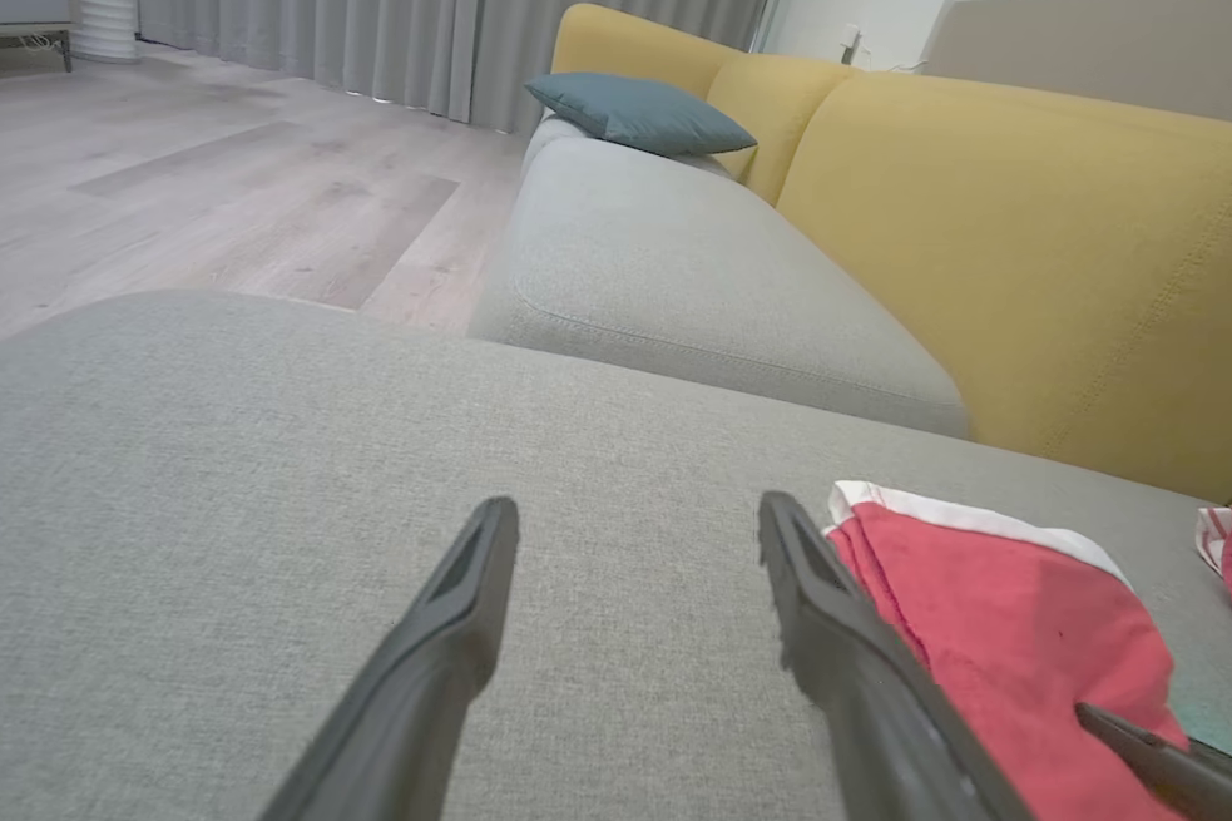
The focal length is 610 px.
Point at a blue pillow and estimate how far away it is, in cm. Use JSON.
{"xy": [631, 112], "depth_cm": 151.1}
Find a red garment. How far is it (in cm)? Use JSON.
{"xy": [999, 592], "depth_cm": 22.1}
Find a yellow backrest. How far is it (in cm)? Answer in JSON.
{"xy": [1138, 262], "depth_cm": 58.0}
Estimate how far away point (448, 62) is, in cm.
317.1
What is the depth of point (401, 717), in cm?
6.4
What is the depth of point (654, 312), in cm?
61.1
